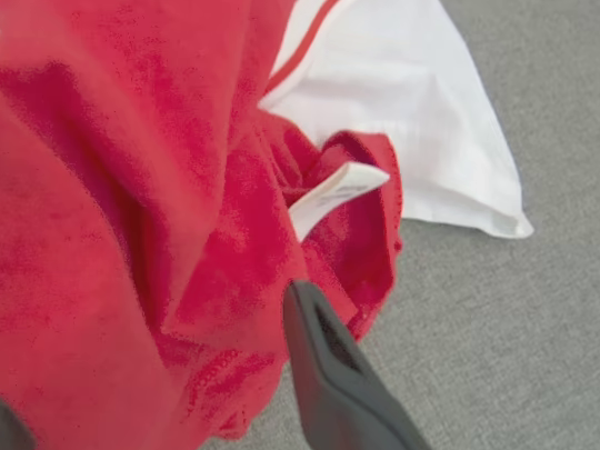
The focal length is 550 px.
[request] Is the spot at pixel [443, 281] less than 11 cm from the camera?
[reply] No
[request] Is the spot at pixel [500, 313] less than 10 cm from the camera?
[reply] No
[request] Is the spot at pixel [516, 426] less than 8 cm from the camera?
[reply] No
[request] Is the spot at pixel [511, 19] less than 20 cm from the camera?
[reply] No
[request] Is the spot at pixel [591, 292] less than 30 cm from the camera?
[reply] Yes
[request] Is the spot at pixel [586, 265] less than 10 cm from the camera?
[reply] No
